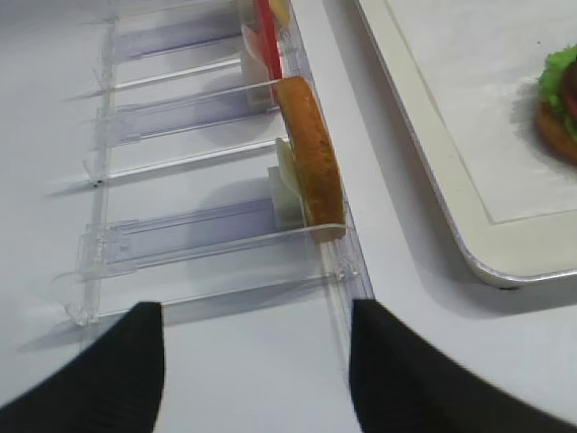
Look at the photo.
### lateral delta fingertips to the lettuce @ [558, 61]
8.4 inches right.

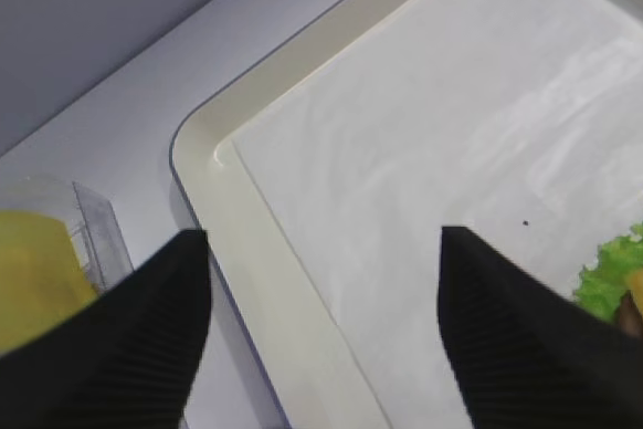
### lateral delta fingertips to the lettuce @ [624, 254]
4.4 inches right.

